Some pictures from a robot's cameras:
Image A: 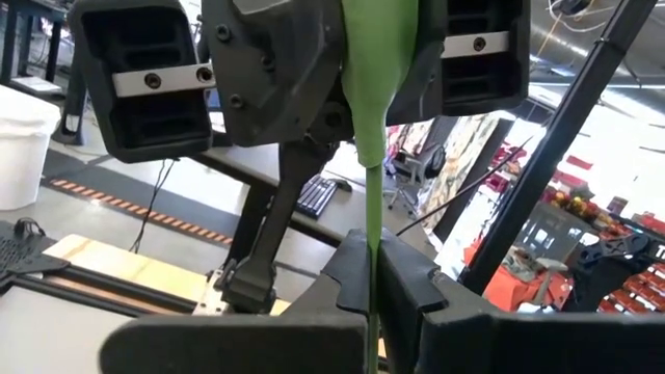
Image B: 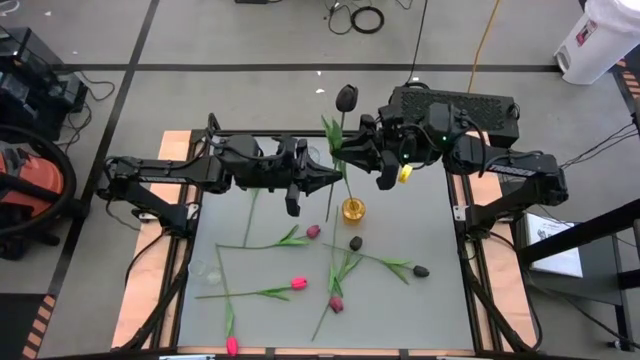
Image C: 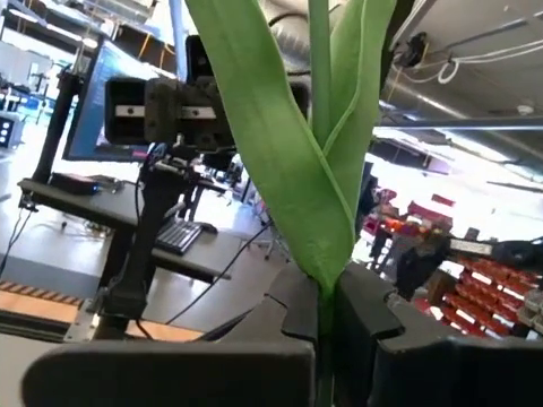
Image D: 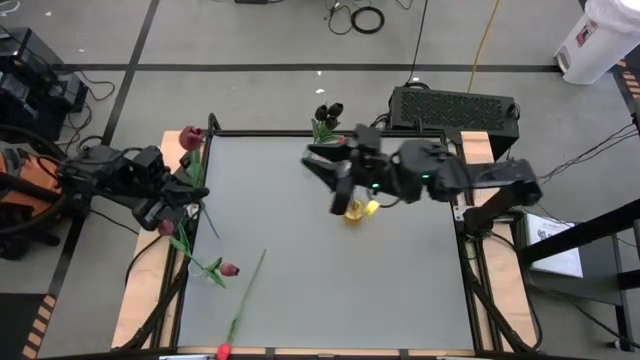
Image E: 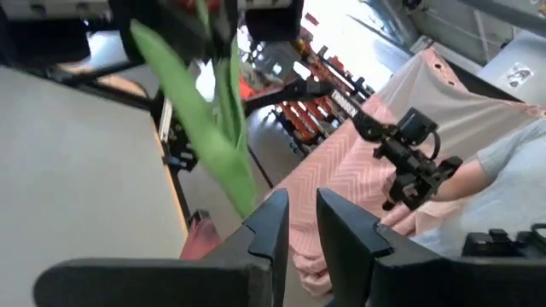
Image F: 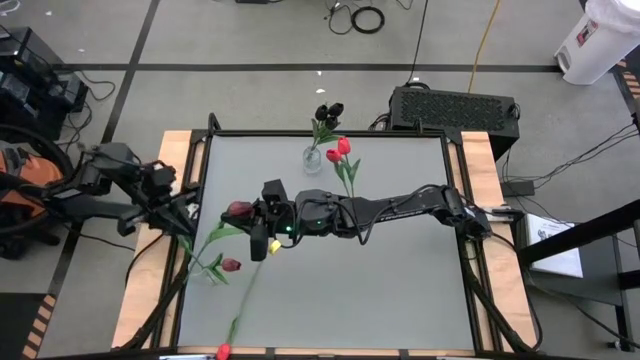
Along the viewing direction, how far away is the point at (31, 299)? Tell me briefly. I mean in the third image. Somewhere near 842 millimetres.
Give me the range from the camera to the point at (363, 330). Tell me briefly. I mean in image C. Depth: 64 millimetres.
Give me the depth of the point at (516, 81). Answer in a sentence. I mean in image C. Its depth is about 3766 millimetres.
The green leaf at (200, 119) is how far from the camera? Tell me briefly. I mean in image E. About 124 millimetres from the camera.
